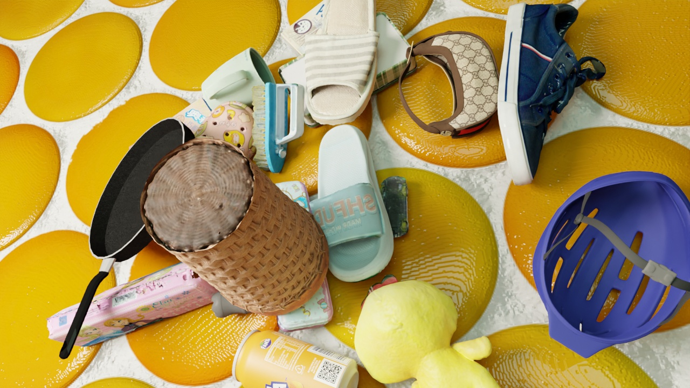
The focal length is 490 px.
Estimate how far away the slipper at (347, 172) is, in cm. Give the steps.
Edges: (330, 129), (368, 278)
Real size across the view ~ 21.2 cm
Size in pixels = sqrt((368 - 330)**2 + (278 - 129)**2) = 154 px
Distance from the camera = focal length * real size / size in pixels = 490 * 21.2 / 154 = 67.5 cm
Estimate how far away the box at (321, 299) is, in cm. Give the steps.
Edges: (301, 182), (302, 329)
Real size across the view ~ 20.4 cm
Size in pixels = sqrt((302 - 301)**2 + (329 - 182)**2) = 147 px
Distance from the camera = focal length * real size / size in pixels = 490 * 20.4 / 147 = 68.0 cm
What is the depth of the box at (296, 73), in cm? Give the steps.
Edges: (283, 82), (393, 22)
Real size across the view ~ 20.3 cm
Size in pixels = sqrt((393 - 283)**2 + (82 - 22)**2) = 125 px
Distance from the camera = focal length * real size / size in pixels = 490 * 20.3 / 125 = 79.6 cm
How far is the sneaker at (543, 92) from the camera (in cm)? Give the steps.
Edges: (535, 4), (530, 183)
Real size across the view ~ 24.2 cm
Size in pixels = sqrt((535 - 530)**2 + (183 - 4)**2) = 179 px
Distance from the camera = focal length * real size / size in pixels = 490 * 24.2 / 179 = 66.2 cm
